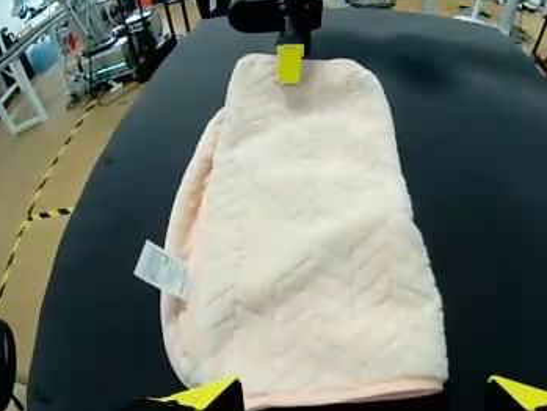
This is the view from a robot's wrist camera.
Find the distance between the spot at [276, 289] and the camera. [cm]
20.4 centimetres

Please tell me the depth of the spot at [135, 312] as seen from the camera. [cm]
24.9 centimetres

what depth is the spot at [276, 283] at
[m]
0.206 metres

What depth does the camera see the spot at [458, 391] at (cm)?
17.1 centimetres

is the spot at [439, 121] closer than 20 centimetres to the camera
No

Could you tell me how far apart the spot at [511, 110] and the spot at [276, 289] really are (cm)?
38.8 centimetres

